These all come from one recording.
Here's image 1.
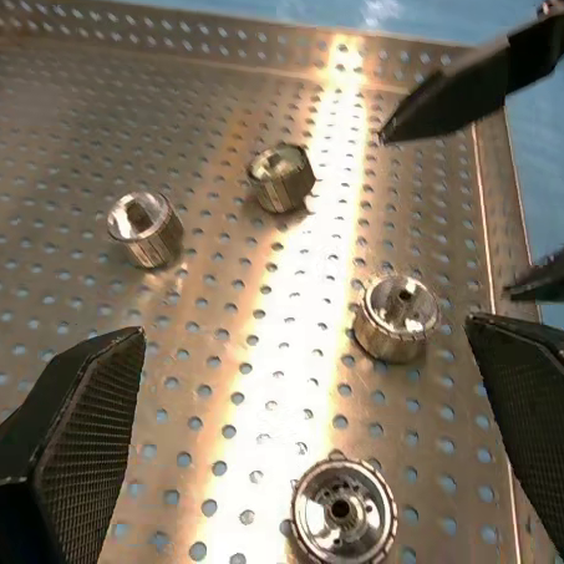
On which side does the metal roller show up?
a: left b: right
a
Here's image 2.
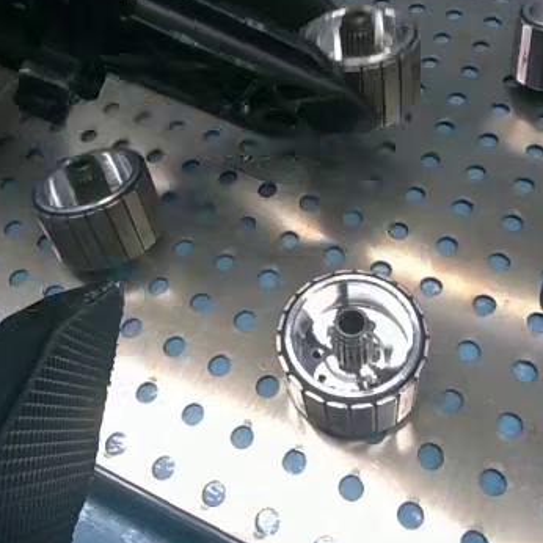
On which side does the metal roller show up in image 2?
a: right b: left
b
